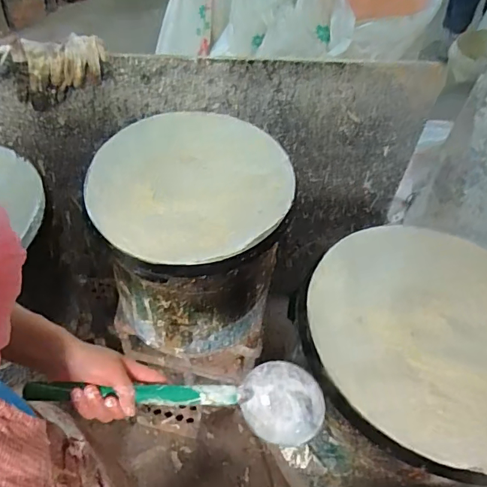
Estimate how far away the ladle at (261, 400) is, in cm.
51.0
